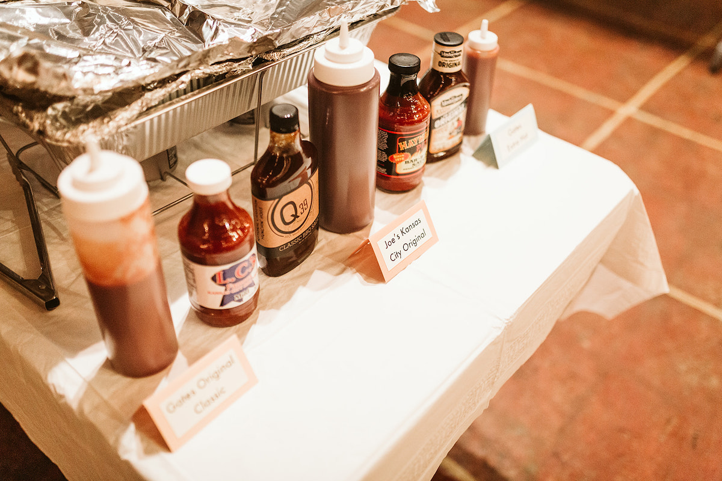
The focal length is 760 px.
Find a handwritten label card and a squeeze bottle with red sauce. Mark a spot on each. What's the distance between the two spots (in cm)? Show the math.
Handwritten label card: pixel (201, 393), depth ~ 71.1 cm
Squeeze bottle with red sauce: pixel (120, 258), depth ~ 63.5 cm
Gap in the image plane ~ 13.8 cm
Depth gap = 71.1 - 63.5 = 7.6 cm
Straight-line distance = sqrt(gap in the image plane**2 + depth gap**2) = sqrt(13.8**2 + 7.6**2) = 15.8 cm
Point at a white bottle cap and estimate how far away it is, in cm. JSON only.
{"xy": [101, 185], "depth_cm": 58.7}
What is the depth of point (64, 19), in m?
0.924
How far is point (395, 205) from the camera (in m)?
0.997
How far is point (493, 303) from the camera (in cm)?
87.3
